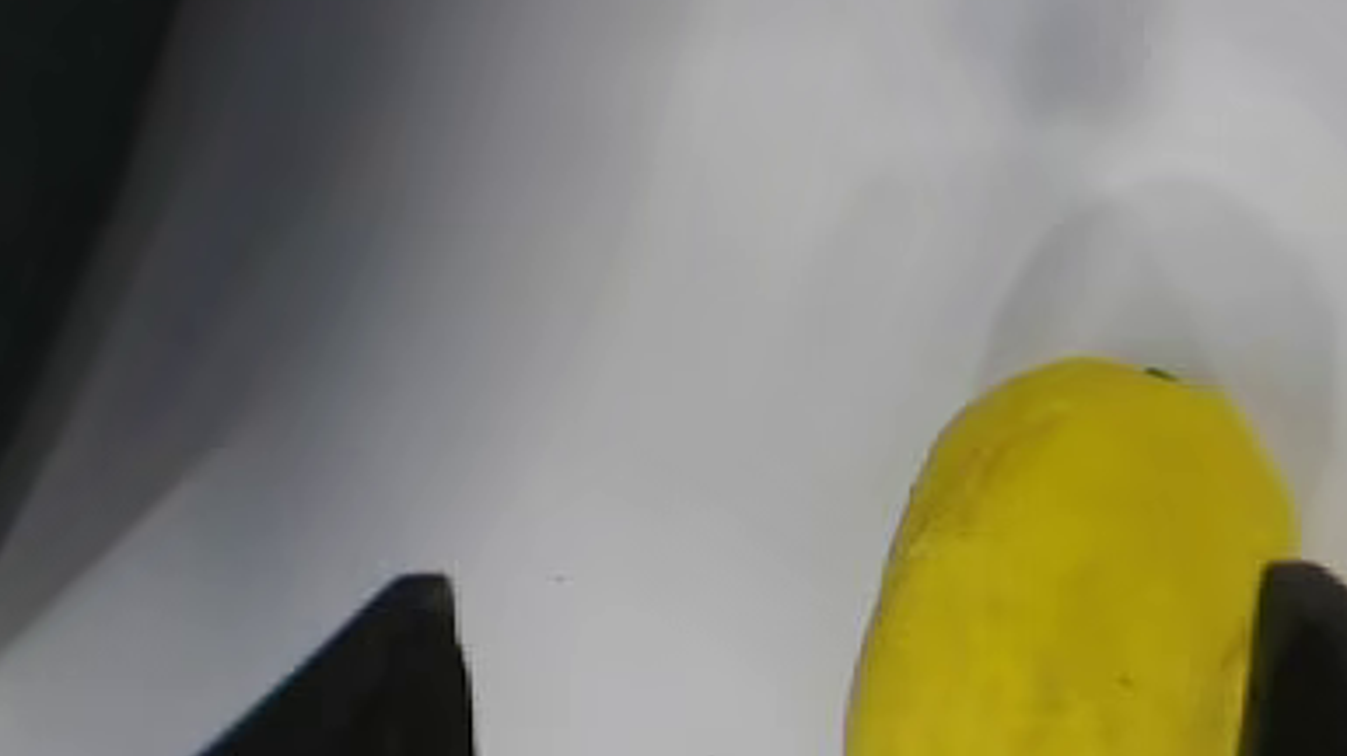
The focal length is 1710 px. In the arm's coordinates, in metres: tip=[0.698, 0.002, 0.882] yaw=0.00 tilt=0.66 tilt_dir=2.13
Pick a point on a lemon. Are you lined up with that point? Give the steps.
Lemon: pixel (1065, 673)
Spot straight below the gripper: (1042, 640)
Gap right in the picture ≈ 0.003 m
Gap up in the picture ≈ -0.003 m
Picture right, in the arm's axes = (cos(yaw), sin(yaw)) = (cos(0.00), sin(0.00)) = (1.000, 0.000)
Picture up, in the arm's axes = (-sin(yaw), cos(yaw)) = (0.000, 1.000)
Move = gap right * picture right + gap up * picture up = 0.003 * (1.000, 0.000) + (-0.003) * (0.000, 1.000) = (0.003, -0.003) m
Target = tip + move = (0.698, 0.002) + (0.003, -0.003) = (0.701, -0.001) m
Distance to move = sqrt(0.003^2 + (-0.003)^2) = 0.004 m
Lined up (within 0.02 m)? 0.004 < 0.02, so yes
